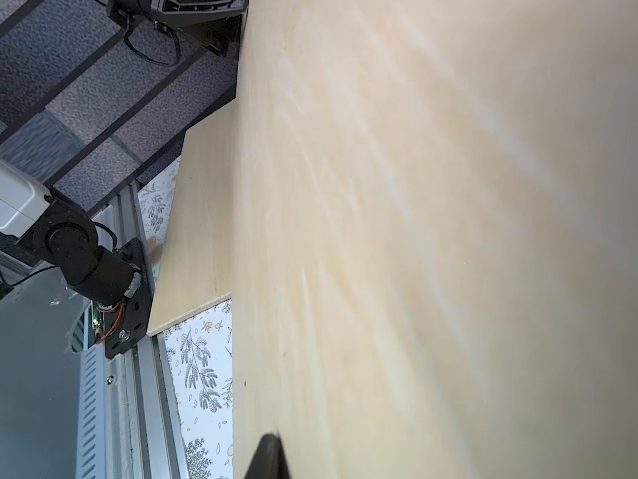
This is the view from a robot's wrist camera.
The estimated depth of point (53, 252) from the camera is 37.1 centimeters.
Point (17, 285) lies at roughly 68.4 centimeters from the camera.
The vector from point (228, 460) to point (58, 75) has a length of 63.5 centimeters.
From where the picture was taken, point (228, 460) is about 27.0 centimeters away.
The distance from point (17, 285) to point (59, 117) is 34.6 centimeters.
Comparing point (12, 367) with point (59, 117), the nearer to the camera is point (12, 367).
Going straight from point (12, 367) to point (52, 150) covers 35.6 centimeters.
